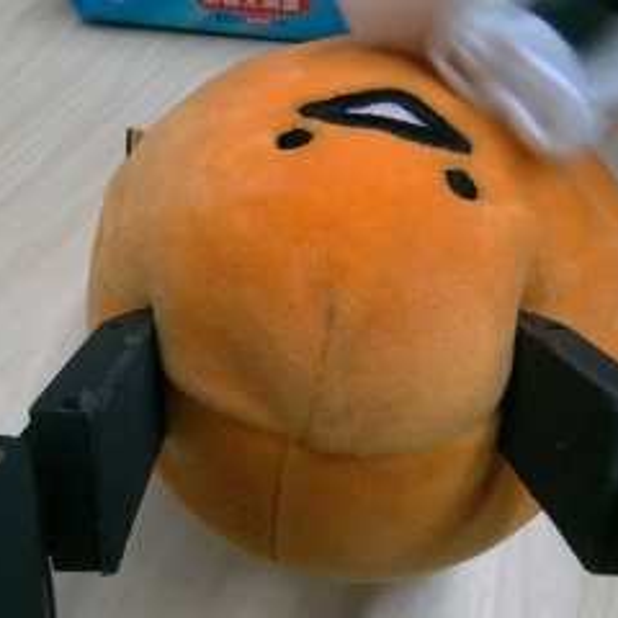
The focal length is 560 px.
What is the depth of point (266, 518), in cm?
8.6
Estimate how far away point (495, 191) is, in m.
0.082
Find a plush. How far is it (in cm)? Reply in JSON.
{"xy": [336, 233], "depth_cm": 7.5}
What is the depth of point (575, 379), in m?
0.073
